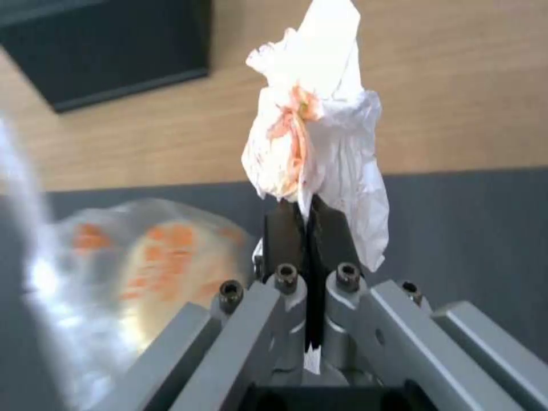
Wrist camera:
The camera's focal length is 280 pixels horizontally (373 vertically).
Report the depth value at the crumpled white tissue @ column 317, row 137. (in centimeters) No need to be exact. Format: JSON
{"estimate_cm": 13}
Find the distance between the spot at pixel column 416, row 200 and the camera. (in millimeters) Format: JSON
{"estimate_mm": 213}
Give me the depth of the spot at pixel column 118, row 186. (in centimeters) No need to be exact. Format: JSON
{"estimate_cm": 26}
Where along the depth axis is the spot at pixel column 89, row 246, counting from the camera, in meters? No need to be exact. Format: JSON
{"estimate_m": 0.15}
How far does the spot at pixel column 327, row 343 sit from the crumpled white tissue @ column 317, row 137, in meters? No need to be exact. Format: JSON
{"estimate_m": 0.07}
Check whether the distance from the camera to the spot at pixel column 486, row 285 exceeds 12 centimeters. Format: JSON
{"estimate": true}
